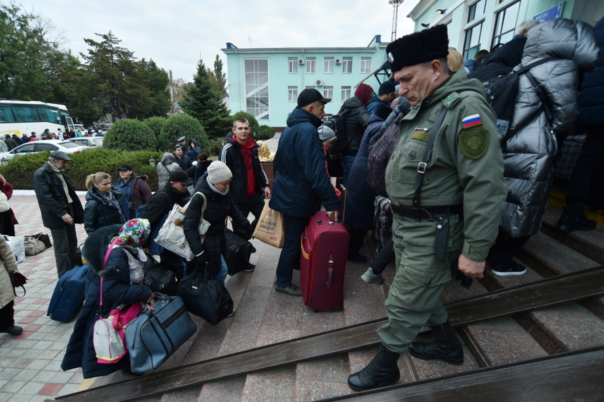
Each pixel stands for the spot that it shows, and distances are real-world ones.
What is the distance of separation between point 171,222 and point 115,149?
10085 mm

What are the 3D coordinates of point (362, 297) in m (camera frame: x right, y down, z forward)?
(0.60, 0.96, 2.82)

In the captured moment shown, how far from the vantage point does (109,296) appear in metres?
2.39

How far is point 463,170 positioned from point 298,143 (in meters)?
1.66

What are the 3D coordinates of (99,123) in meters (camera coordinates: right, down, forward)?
(-28.99, -11.05, 40.72)

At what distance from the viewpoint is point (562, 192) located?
11.5 ft

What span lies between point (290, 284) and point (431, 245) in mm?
1980

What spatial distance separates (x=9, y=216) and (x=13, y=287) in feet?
6.13

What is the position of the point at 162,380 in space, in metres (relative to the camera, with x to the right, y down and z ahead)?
(-1.25, 1.62, 2.56)

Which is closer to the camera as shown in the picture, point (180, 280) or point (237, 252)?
point (180, 280)

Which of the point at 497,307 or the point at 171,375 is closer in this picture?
the point at 497,307

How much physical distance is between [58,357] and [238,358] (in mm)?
2385

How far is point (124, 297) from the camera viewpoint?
7.98 feet

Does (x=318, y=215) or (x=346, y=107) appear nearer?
(x=318, y=215)

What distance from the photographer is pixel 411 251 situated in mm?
1622

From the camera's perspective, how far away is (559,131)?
2289mm

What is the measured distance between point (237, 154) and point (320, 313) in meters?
2.45

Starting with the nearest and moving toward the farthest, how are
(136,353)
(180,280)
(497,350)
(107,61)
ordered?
(497,350) → (136,353) → (180,280) → (107,61)

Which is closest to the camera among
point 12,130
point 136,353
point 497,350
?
point 497,350

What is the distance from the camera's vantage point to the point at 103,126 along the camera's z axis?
3947 cm

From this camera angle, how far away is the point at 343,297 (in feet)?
9.34

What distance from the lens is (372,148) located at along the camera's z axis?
2543 millimetres

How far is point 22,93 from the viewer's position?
98.5 feet
